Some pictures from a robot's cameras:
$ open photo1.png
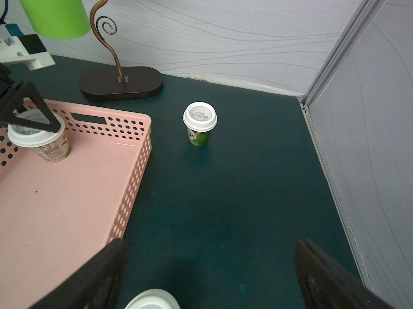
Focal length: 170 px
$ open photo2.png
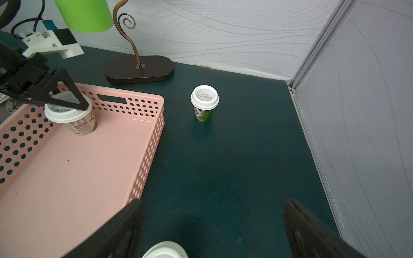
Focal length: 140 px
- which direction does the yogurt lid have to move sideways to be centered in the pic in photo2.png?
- Right
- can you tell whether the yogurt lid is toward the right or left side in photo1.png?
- Left
